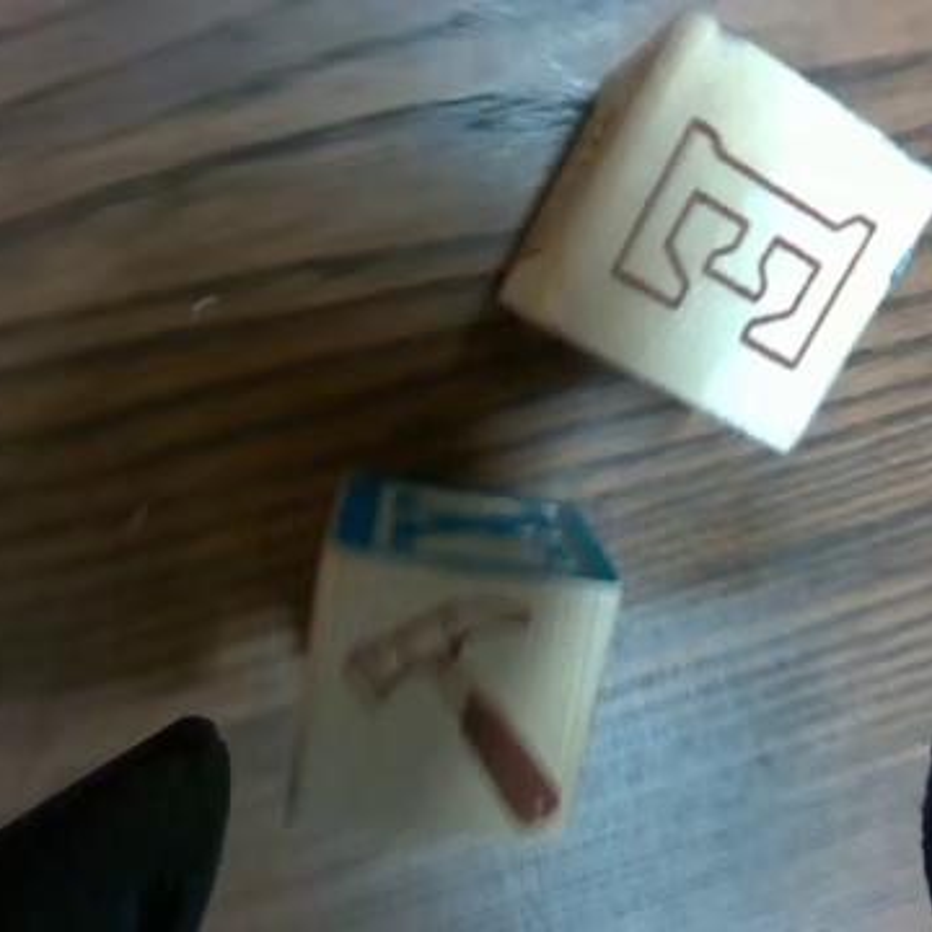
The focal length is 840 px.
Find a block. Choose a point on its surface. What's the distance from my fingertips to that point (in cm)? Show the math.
Where the fingertips would meet: pixel (556, 765), depth ~ 9.5 cm
Block: pixel (736, 208), depth ~ 7.5 cm
Ahead = object depth - fingertip depth = 7.5 - 9.5 = -2.0 cm
Right of the fingertips ~ 1.6 cm
Down from the fingertips ~ -5.7 cm
Distance = sqrt(ahead**2 + right**2 + down**2) = sqrt((-2.0)**2 + 1.6**2 + (-5.7)**2) = 6.2 cm
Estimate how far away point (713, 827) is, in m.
0.128
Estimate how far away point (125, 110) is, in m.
0.092
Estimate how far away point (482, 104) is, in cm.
9.8
